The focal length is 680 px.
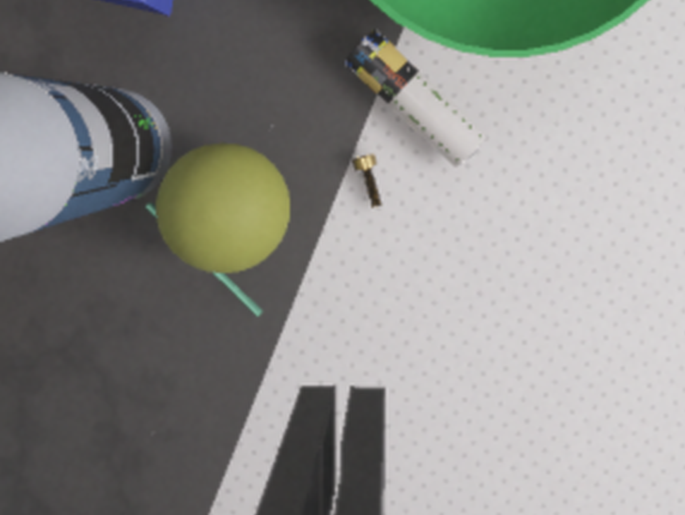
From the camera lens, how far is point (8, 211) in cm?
20.5

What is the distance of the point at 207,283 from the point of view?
33.8 centimetres

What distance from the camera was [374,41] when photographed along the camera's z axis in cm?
29.2

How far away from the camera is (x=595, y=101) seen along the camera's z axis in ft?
1.024

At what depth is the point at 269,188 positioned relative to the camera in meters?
0.284
